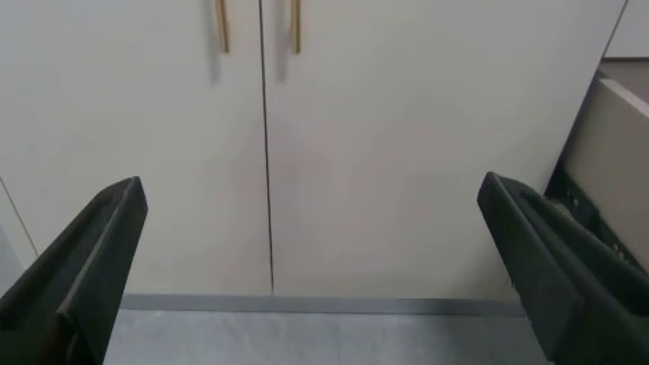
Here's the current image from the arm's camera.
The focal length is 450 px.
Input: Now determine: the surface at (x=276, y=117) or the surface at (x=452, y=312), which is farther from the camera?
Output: The surface at (x=452, y=312)
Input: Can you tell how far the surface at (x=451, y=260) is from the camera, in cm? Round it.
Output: Around 79 centimeters
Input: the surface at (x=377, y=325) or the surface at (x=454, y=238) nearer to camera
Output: The surface at (x=454, y=238)
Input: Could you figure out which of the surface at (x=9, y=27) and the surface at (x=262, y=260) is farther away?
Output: The surface at (x=262, y=260)
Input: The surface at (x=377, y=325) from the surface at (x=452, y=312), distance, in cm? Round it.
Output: Around 16 centimeters
